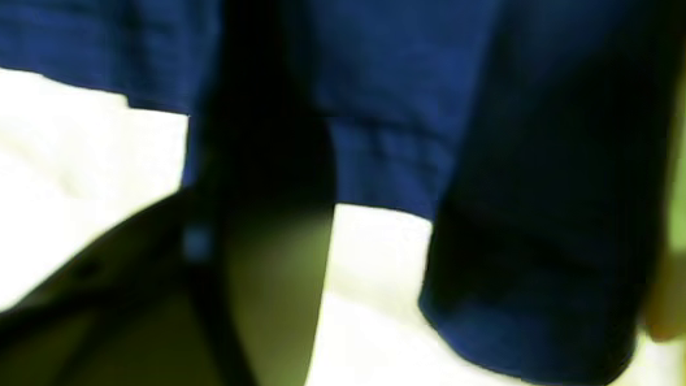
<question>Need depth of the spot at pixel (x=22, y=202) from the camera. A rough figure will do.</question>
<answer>approximately 31 centimetres</answer>
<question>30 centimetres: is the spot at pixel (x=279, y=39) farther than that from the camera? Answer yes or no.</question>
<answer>no</answer>
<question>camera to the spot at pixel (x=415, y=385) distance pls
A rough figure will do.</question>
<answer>approximately 20 centimetres</answer>
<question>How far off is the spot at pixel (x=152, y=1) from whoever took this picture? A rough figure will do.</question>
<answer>approximately 19 centimetres</answer>
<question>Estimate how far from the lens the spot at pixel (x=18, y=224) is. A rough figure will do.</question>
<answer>approximately 32 centimetres</answer>
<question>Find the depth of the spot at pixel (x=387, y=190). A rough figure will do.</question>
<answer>approximately 17 centimetres</answer>
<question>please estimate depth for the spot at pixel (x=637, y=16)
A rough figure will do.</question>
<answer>approximately 9 centimetres</answer>
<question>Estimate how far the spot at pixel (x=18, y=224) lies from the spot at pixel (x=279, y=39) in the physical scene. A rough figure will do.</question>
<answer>approximately 19 centimetres</answer>
